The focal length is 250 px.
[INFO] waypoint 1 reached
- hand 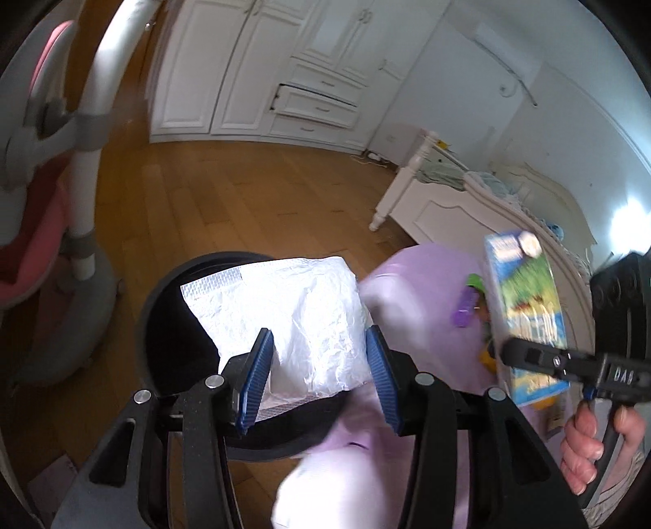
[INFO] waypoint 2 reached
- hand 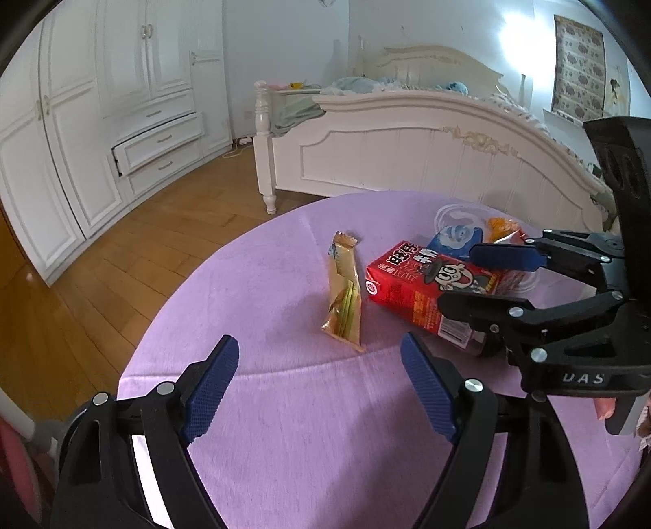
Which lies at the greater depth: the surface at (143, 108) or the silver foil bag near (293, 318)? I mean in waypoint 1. the surface at (143, 108)
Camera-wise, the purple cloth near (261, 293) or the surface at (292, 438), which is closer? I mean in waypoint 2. the surface at (292, 438)
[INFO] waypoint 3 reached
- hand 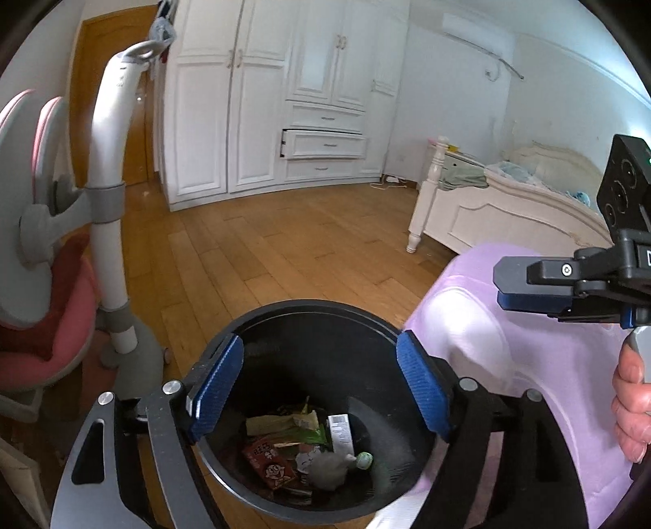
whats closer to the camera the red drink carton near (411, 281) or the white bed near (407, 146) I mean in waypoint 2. the red drink carton
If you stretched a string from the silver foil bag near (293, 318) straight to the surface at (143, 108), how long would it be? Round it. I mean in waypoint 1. about 273 centimetres
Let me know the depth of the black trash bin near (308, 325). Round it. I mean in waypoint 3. about 34 centimetres
